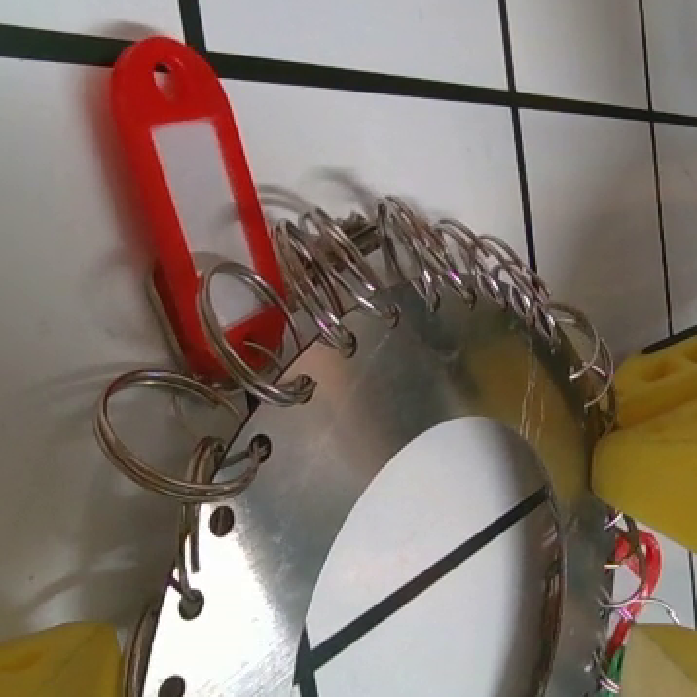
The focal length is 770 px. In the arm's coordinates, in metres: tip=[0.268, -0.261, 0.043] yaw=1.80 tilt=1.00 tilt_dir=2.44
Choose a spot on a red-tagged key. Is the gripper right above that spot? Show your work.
Red-tagged key: pixel (168, 102)
Spot straight below the gripper: (224, 623)
Error right in the picture ≈ -0.012 m
Error up in the picture ≈ 0.074 m
Picture right, in the arm's axes = (cos(yaw), sin(yaw)) = (cos(1.80), sin(1.80)) = (-0.227, 0.974)
Picture up, in the arm's axes = (-sin(yaw), cos(yaw)) = (-0.974, -0.227)
Move = error right × picture right + error up × picture up = -0.012 × (-0.227, 0.974) + 0.074 × (-0.974, -0.227) = (-0.069, -0.028) m
Goal = tip + move = (0.268, -0.261) + (-0.069, -0.028) = (0.199, -0.289) m
Length of the move = √((-0.069)² + (-0.028)²) = 0.074 m
Lined up (within 0.02 m)? 0.074 ≥ 0.02, so no
